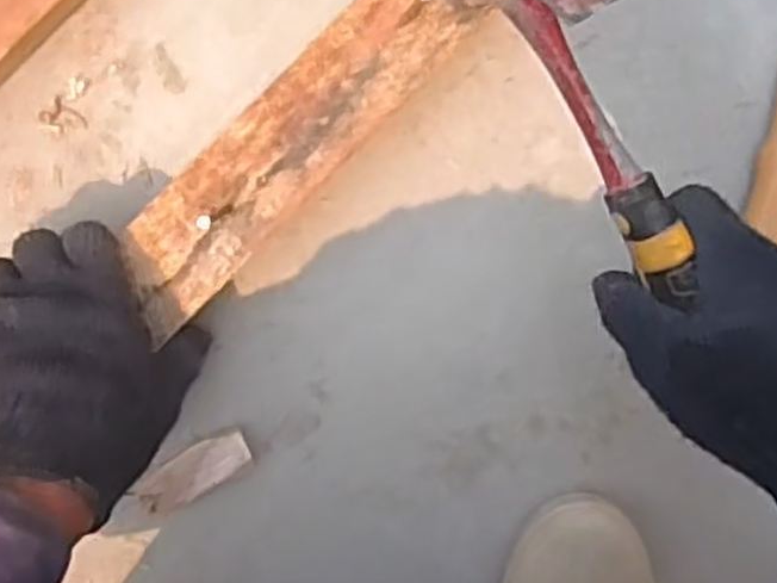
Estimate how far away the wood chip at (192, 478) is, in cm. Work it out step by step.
Endpoints: (138, 507), (247, 441)
Physical size ≈ 6.8 cm
Size in pixels = sqrt((247 - 138)^2 + (507 - 441)^2) = 127 px
Focal length ≈ 950 px
Depth = focal length * physical size / size in pixels = 950 * 6.8 / 127 = 50.9 cm
